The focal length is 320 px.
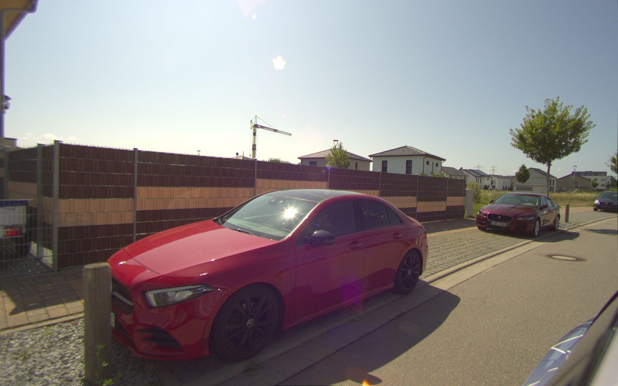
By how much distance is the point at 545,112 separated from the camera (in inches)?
568

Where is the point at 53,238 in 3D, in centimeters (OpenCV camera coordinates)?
(-377, 72, 480)

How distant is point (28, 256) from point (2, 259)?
0.31 meters

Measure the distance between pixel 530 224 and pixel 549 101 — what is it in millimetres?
7698

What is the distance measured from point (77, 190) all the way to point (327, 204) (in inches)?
155

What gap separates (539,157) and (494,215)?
22.3ft

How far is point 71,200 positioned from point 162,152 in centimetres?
156

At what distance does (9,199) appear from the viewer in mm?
6879

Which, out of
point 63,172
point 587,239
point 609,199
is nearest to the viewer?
point 63,172

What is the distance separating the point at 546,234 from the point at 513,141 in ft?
23.0

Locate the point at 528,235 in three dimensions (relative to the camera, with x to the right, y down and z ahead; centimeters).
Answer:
(733, 147, 1047)

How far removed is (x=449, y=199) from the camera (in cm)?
1414

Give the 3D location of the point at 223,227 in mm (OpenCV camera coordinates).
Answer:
(-902, 407, 3528)

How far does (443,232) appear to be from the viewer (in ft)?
33.8

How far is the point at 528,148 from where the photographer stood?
617 inches

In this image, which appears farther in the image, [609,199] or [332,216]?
[609,199]

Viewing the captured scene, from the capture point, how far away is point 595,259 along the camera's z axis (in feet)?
23.4

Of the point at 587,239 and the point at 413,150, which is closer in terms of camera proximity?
the point at 587,239

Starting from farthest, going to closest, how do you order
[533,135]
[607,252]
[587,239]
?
[533,135], [587,239], [607,252]

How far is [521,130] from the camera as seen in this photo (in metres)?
15.1

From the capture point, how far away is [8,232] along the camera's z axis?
4594mm

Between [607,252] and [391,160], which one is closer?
[607,252]

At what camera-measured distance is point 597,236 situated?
10.8 m
